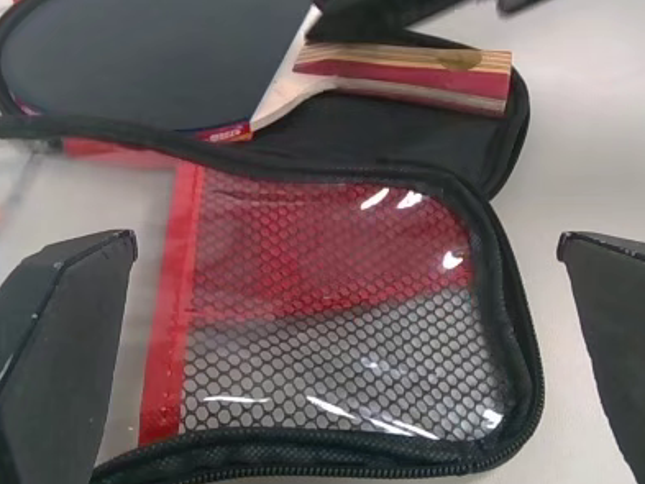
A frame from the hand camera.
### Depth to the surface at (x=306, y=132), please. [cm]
29.1 centimetres

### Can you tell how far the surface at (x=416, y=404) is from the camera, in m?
0.200 metres

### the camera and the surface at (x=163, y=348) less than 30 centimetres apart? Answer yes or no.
Yes

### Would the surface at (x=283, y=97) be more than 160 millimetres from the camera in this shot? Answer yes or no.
Yes

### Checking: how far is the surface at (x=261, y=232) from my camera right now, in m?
0.239 metres

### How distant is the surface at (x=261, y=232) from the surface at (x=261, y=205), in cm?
1.4 centimetres

